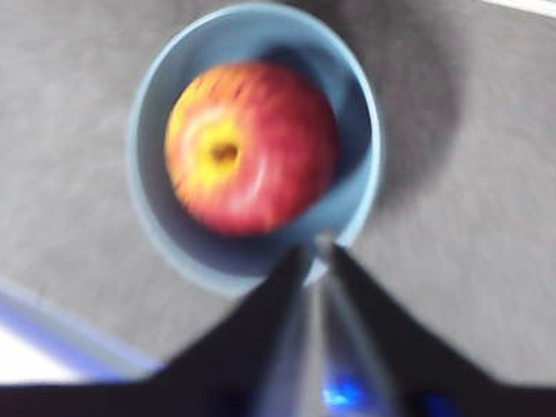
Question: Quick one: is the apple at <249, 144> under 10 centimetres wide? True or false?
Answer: True.

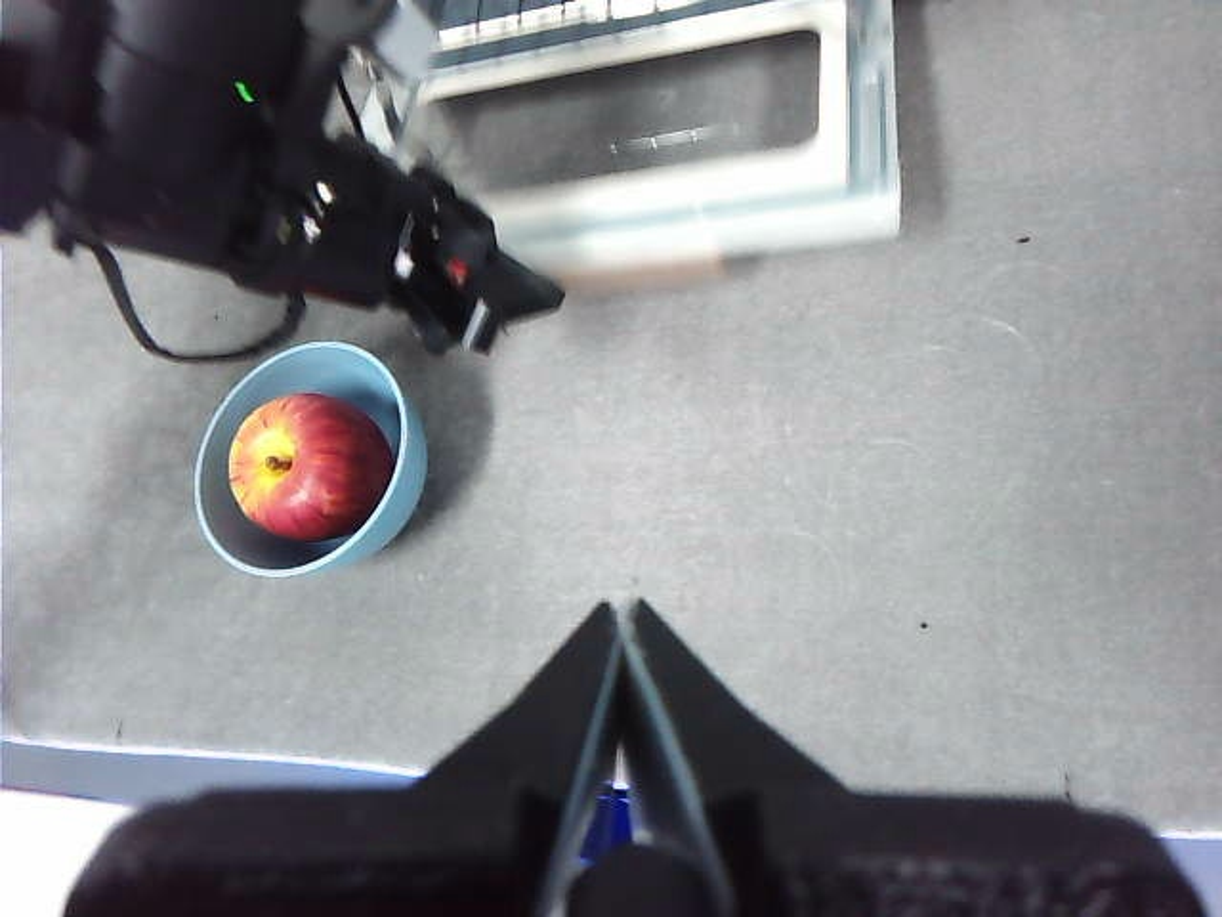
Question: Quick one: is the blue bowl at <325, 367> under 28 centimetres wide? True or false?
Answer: True.

